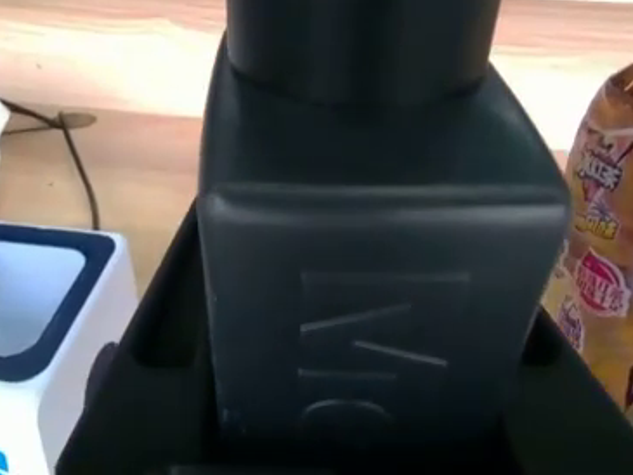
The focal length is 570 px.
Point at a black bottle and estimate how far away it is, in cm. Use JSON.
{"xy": [384, 191], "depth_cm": 5.5}
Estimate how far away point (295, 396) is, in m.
0.069
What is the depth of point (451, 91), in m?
0.066
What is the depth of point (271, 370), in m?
0.067
